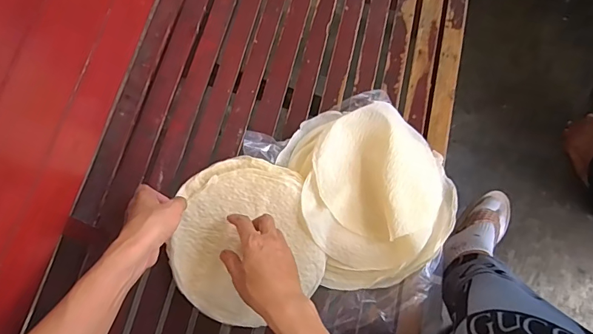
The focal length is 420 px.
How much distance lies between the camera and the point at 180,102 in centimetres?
61.2

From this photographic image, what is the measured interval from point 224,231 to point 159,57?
0.903 feet

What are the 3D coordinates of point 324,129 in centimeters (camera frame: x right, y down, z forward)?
(3.9, -5.2, 57.8)

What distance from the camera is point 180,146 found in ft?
1.955

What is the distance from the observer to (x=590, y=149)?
3.375 feet

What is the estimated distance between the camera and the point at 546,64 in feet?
3.707

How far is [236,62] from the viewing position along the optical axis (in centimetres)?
64.0

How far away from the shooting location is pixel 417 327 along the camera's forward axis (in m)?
0.524

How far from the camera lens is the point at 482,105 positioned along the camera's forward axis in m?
1.150

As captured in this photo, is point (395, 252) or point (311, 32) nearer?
point (395, 252)

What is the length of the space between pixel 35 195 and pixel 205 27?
36.9 cm

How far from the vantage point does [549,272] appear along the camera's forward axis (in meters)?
0.954

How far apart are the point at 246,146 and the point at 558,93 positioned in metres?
0.931

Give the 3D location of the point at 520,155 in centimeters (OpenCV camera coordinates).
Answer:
(57.8, -2.9, 108.7)

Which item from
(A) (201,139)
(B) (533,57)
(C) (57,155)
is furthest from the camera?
(B) (533,57)

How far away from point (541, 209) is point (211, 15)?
2.869 ft

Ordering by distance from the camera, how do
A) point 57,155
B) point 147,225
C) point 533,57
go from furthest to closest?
point 533,57 → point 147,225 → point 57,155

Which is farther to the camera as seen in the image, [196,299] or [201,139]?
[201,139]

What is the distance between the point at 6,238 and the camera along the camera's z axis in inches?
13.82

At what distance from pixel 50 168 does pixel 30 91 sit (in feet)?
0.249

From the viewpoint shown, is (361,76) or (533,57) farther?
(533,57)

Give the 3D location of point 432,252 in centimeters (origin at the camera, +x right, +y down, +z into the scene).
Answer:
(17.5, 10.9, 54.1)

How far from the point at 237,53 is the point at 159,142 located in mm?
179
